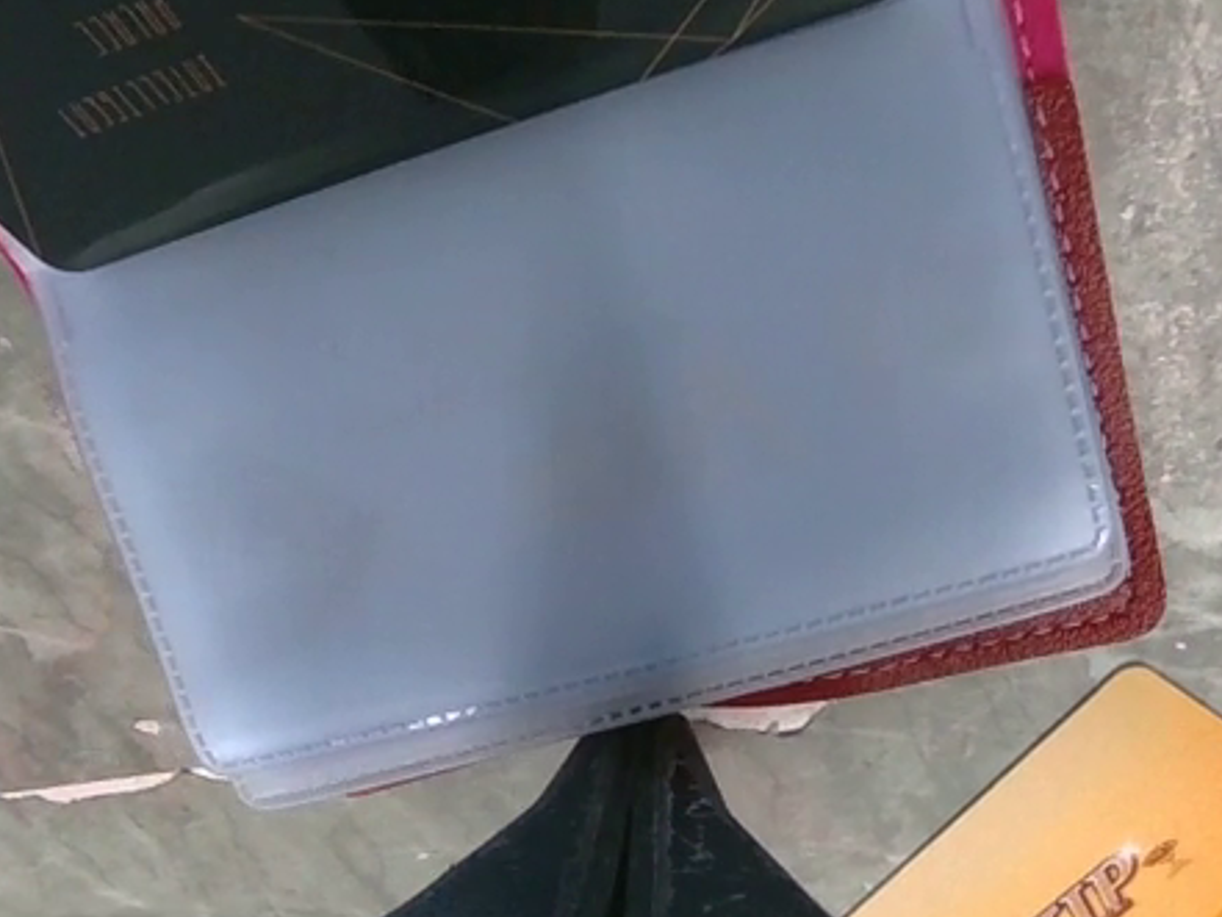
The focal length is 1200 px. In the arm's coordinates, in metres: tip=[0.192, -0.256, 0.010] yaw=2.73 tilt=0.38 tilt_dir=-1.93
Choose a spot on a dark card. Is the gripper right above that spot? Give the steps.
Dark card: pixel (142, 76)
Going straight down, the gripper lands at: (650, 722)
Error right in the image ≈ -0.041 m
Error up in the image ≈ 0.077 m
Image right, in the arm's axes = (cos(yaw), sin(yaw)) = (cos(2.73), sin(2.73)) = (-0.916, 0.400)
Image up, in the arm's axes = (-sin(yaw), cos(yaw)) = (-0.400, -0.916)
Move = error right · image right + error up · image up = -0.041 · (-0.916, 0.400) + 0.077 · (-0.400, -0.916) = (0.007, -0.087) m
Target = tip + move = (0.192, -0.256) + (0.007, -0.087) = (0.199, -0.343) m
Distance to move = √(0.007² + (-0.087)²) = 0.087 m
Lined up (within 0.02 m)? 0.087 ≥ 0.02, so no
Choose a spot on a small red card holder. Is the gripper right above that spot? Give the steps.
Small red card holder: pixel (1112, 616)
Going straight down, the gripper lands at: (650, 722)
Error right in the image ≈ 0.055 m
Error up in the image ≈ 0.016 m
Image right, in the arm's axes = (cos(yaw), sin(yaw)) = (cos(2.73), sin(2.73)) = (-0.916, 0.400)
Image up, in the arm's axes = (-sin(yaw), cos(yaw)) = (-0.400, -0.916)
Move = error right · image right + error up · image up = 0.055 · (-0.916, 0.400) + 0.016 · (-0.400, -0.916) = (-0.057, 0.007) m
Target = tip + move = (0.192, -0.256) + (-0.057, 0.007) = (0.135, -0.249) m
Distance to move = √((-0.057)² + 0.007²) = 0.057 m
Lined up (within 0.02 m)? 0.057 ≥ 0.02, so no
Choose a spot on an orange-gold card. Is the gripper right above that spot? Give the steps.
Orange-gold card: pixel (1154, 849)
Going straight down, the gripper lands at: (650, 722)
Error right in the image ≈ 0.068 m
Error up in the image ≈ -0.021 m
Image right, in the arm's axes = (cos(yaw), sin(yaw)) = (cos(2.73), sin(2.73)) = (-0.916, 0.400)
Image up, in the arm's axes = (-sin(yaw), cos(yaw)) = (-0.400, -0.916)
Move = error right · image right + error up · image up = 0.068 · (-0.916, 0.400) + (-0.021) · (-0.400, -0.916) = (-0.054, 0.046) m
Target = tip + move = (0.192, -0.256) + (-0.054, 0.046) = (0.138, -0.210) m
Distance to move = √((-0.054)² + 0.046²) = 0.071 m
Lined up (within 0.02 m)? 0.071 ≥ 0.02, so no
